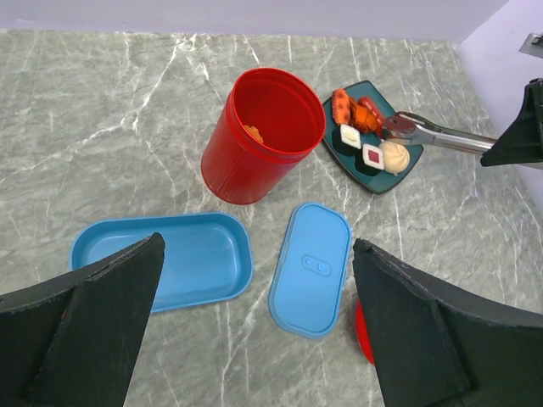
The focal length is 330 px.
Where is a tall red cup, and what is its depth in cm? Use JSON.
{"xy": [268, 99], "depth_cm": 40.5}
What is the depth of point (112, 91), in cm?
44.3
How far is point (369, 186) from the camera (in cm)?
52.9
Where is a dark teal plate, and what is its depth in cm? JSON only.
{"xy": [348, 157], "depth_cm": 54.1}
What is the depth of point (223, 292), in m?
0.407
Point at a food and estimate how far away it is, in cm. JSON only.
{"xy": [394, 153], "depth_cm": 54.6}
